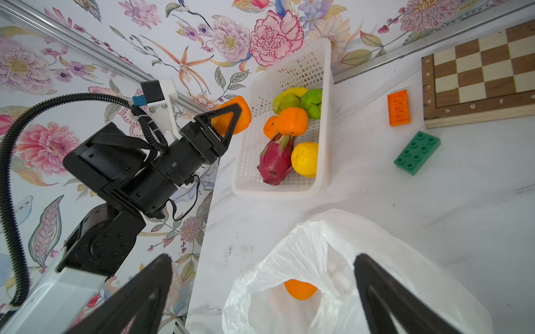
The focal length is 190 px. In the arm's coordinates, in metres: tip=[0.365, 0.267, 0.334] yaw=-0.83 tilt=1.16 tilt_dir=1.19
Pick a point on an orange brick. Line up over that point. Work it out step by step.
Orange brick: pixel (398, 99)
Where the gripper would land: (399, 265)
Error right in the picture ≈ 0.084 m
Error up in the picture ≈ 0.268 m
Picture right, in the arm's axes = (cos(yaw), sin(yaw)) = (cos(-0.83), sin(-0.83)) = (0.675, -0.738)
Picture up, in the arm's axes = (-sin(yaw), cos(yaw)) = (0.738, 0.675)
Move = error right × picture right + error up × picture up = 0.084 × (0.675, -0.738) + 0.268 × (0.738, 0.675) = (0.254, 0.119) m
Goal = tip + move = (0.365, 0.267) + (0.254, 0.119) = (0.619, 0.386) m
Length of the move = √(0.254² + 0.119²) = 0.280 m
Lined up already (within 0.02 m)? 0.280 ≥ 0.02, so no
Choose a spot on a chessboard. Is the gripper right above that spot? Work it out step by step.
Chessboard: pixel (478, 77)
Where the gripper would land: (399, 265)
Error right in the picture ≈ 0.176 m
Error up in the picture ≈ 0.228 m
Picture right, in the arm's axes = (cos(yaw), sin(yaw)) = (cos(-0.83), sin(-0.83)) = (0.675, -0.738)
Picture up, in the arm's axes = (-sin(yaw), cos(yaw)) = (0.738, 0.675)
Move = error right × picture right + error up × picture up = 0.176 × (0.675, -0.738) + 0.228 × (0.738, 0.675) = (0.287, 0.024) m
Goal = tip + move = (0.365, 0.267) + (0.287, 0.024) = (0.652, 0.291) m
Length of the move = √(0.287² + 0.024²) = 0.288 m
Lined up (within 0.02 m)? 0.288 ≥ 0.02, so no
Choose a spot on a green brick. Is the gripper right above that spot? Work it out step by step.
Green brick: pixel (424, 144)
Where the gripper would land: (399, 265)
Error right in the picture ≈ 0.090 m
Error up in the picture ≈ 0.163 m
Picture right, in the arm's axes = (cos(yaw), sin(yaw)) = (cos(-0.83), sin(-0.83)) = (0.675, -0.738)
Picture up, in the arm's axes = (-sin(yaw), cos(yaw)) = (0.738, 0.675)
Move = error right × picture right + error up × picture up = 0.090 × (0.675, -0.738) + 0.163 × (0.738, 0.675) = (0.181, 0.044) m
Goal = tip + move = (0.365, 0.267) + (0.181, 0.044) = (0.546, 0.311) m
Length of the move = √(0.181² + 0.044²) = 0.186 m
Lined up (within 0.02 m)? 0.186 ≥ 0.02, so no
